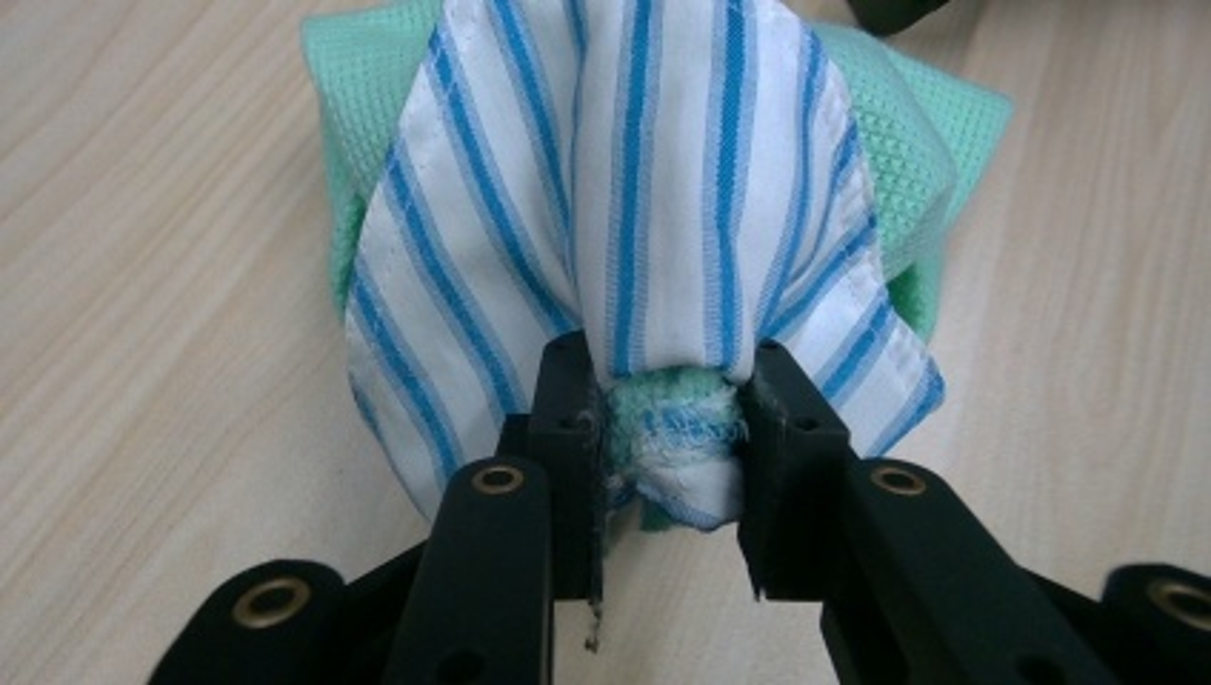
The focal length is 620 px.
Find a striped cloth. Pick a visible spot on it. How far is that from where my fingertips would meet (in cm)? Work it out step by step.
Where the fingertips would meet: at (658, 383), depth ≈ 11.4 cm
Striped cloth: at (624, 198), depth ≈ 8.6 cm
Ahead = object depth − fingertip depth = 8.6 − 11.4 = -2.8 cm
Right of the fingertips ≈ -0.7 cm
Down from the fingertips ≈ -2.7 cm
Total distance = √(ahead² + right² + down²) = √((-2.8)² + (-0.7)² + (-2.7)²) = 4.0 cm
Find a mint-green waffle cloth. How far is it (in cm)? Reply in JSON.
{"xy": [918, 158], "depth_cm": 11.0}
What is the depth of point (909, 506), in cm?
6.6
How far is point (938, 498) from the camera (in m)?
0.068
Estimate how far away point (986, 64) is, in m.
0.207
